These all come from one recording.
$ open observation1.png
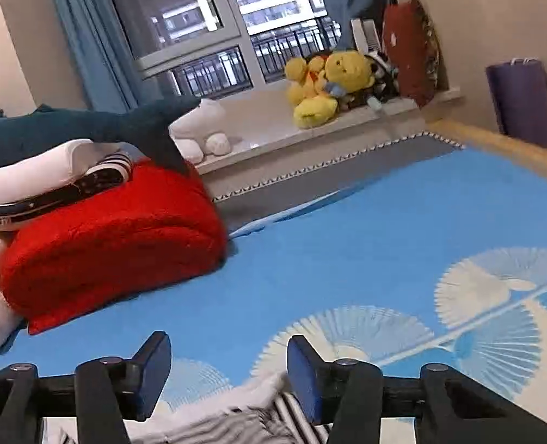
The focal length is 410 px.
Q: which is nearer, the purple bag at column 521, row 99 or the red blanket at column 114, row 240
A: the red blanket
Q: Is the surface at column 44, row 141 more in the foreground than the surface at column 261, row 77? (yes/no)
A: yes
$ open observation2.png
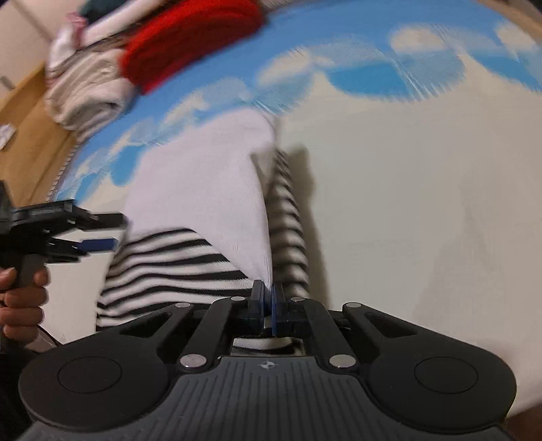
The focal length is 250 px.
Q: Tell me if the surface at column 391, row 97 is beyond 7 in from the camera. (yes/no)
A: yes
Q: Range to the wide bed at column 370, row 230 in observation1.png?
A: 34.9 in
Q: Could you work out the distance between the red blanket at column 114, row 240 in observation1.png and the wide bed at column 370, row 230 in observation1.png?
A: 22.3 in
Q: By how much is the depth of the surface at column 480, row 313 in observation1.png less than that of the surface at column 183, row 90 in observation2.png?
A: 5.9 in
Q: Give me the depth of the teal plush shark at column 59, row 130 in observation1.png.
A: 38.1 in
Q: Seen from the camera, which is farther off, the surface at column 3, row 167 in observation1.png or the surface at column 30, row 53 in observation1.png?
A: the surface at column 30, row 53 in observation1.png
